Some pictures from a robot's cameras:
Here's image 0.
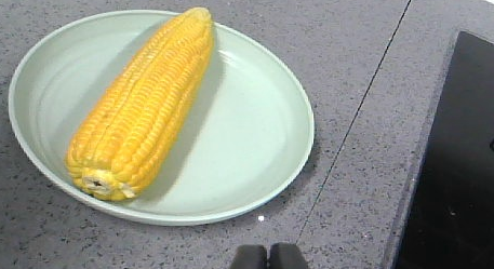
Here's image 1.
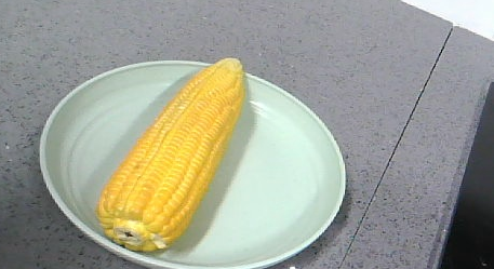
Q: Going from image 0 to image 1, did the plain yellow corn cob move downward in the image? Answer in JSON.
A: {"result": "yes"}
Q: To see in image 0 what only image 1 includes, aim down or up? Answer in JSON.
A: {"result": "up"}
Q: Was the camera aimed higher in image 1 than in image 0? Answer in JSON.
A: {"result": "yes"}
